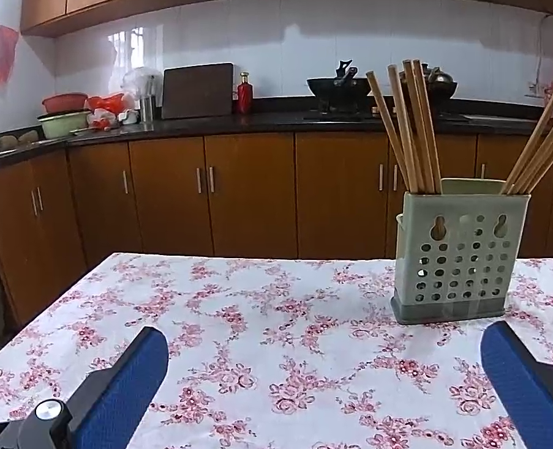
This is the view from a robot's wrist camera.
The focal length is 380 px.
If you measured straight from the pale green holder at x=462, y=251 to the surface at x=98, y=233 with a ruler, what would you get, in m? Leave out the unit.
1.79
Say the depth of the pale green holder at x=462, y=251. Report lengths in m. Leave out the unit.
0.34
Estimate, in the real 3D scene, the distance from the surface at x=272, y=434 to the surface at x=428, y=41. Report lengths in m. Leave out the unit.
2.07
what depth is the surface at x=272, y=434 at
Report lengths in m. Leave out the unit.
0.25
Which is closest to the camera between the surface at x=489, y=273 and the surface at x=188, y=109?
surface at x=489, y=273
The surface at x=32, y=196 vs the surface at x=428, y=41, which is nearer the lens?
surface at x=32, y=196
Tell me how far into the scene the surface at x=329, y=11 sits, measured from the camera. Report lengths in m. Leave out the unit.
1.80
How far away does the surface at x=98, y=233 sit from the point where this was shot, in m? Leave out the unit.
1.77
